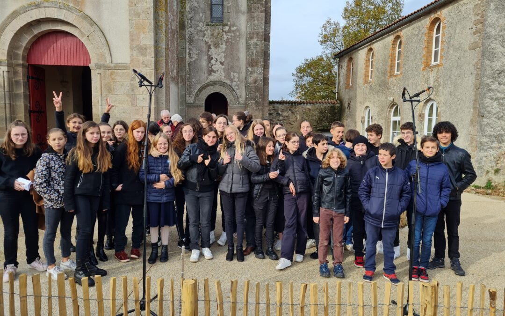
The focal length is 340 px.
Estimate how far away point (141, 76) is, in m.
3.329
